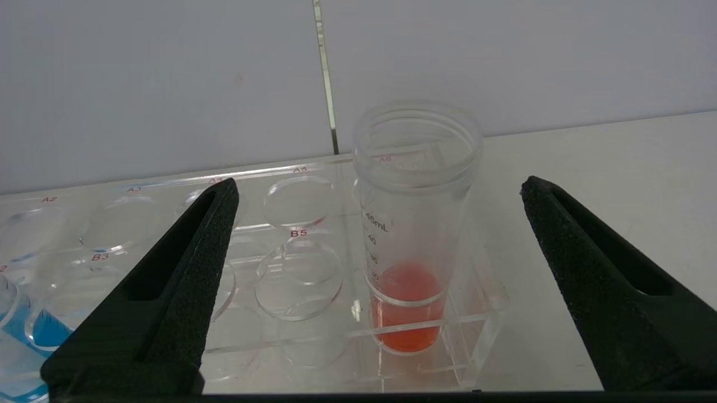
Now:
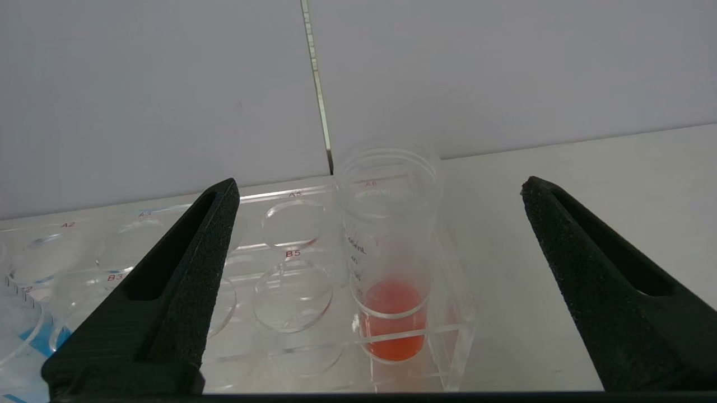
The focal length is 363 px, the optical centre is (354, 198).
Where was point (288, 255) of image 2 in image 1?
[293, 235]
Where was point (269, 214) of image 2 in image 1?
[271, 191]
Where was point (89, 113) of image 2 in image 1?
[73, 77]
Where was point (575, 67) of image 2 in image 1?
[600, 46]
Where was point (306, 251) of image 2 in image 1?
[312, 232]
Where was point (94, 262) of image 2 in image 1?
[78, 240]
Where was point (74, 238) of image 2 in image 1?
[56, 214]
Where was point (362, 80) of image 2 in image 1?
[375, 52]
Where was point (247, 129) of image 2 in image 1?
[247, 101]
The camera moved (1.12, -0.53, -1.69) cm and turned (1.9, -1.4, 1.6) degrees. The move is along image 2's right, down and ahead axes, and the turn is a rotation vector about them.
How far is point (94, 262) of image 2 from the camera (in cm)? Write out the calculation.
Match in image 1: (78, 240)
Lens distortion: small
Without the rotation = (78, 240) rotated by (-1.9, 1.4, -1.6) degrees = (92, 259)
Parallax in y = 259 - 262 = -3 px, too small to triangulate
Estimated depth: about 26.5 cm
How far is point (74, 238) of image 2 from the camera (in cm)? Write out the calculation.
Match in image 1: (56, 214)
Lens distortion: small
Without the rotation = (56, 214) rotated by (-1.9, 1.4, -1.6) degrees = (71, 234)
Parallax in y = 234 - 238 = -4 px, too small to triangulate
Estimated depth: about 28.7 cm
